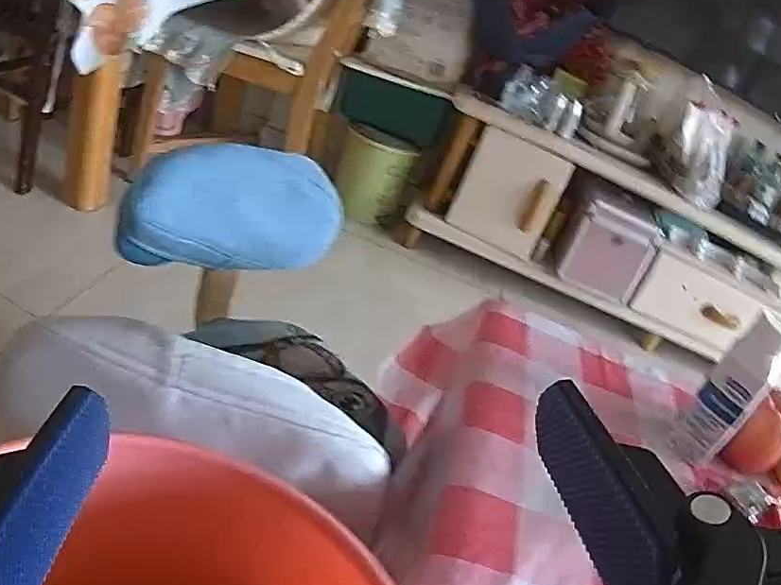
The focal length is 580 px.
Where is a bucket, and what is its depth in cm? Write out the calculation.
Position in the image: (373, 169)
Endpoints: (353, 220), (386, 134)
Size in the image = √((386 − 353)² + (220 − 134)²) = 92 px
Actual size ≈ 26.2 cm
Depth = focal length × actual size ÷ size in the image = 580 × 26.2 ÷ 92 = 165.2 cm
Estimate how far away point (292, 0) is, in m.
1.196
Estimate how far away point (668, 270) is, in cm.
133.7
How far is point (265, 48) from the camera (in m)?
1.263
